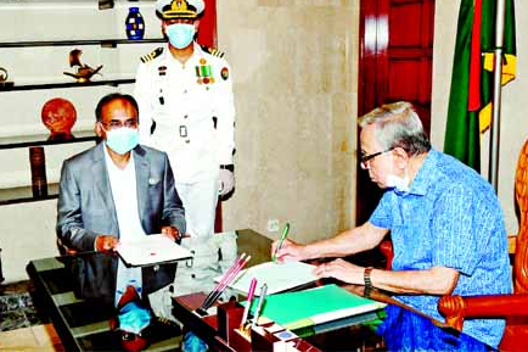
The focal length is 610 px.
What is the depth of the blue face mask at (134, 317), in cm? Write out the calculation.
Edges: (117, 317), (151, 317)
Physical size parallel to the image plane ≈ 9.5 cm
Apparent size = 151 − 117 = 34 px
Depth = focal length × physical size ÷ apparent size = 610 × 9.5 ÷ 34 = 170.4 cm
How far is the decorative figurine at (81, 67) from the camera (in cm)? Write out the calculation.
Edges: (69, 52), (99, 73)
Physical size parallel to the image plane ≈ 23.6 cm
Apparent size = √((99 − 69)² + (73 − 52)²) = 37 px
Depth = focal length × physical size ÷ apparent size = 610 × 23.6 ÷ 37 = 389.1 cm
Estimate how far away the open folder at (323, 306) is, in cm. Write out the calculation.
Edges: (263, 317), (367, 298)
Physical size parallel to the image plane ≈ 29.1 cm
Apparent size = √((367 − 263)² + (317 − 298)²) = 106 px
Depth = focal length × physical size ÷ apparent size = 610 × 29.1 ÷ 106 = 167.5 cm
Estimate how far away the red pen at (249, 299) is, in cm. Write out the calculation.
Edges: (255, 277), (242, 328)
Physical size parallel to the image plane ≈ 13.0 cm
Apparent size = √((255 − 242)² + (328 − 277)²) = 53 px
Depth = focal length × physical size ÷ apparent size = 610 × 13.0 ÷ 53 = 149.6 cm
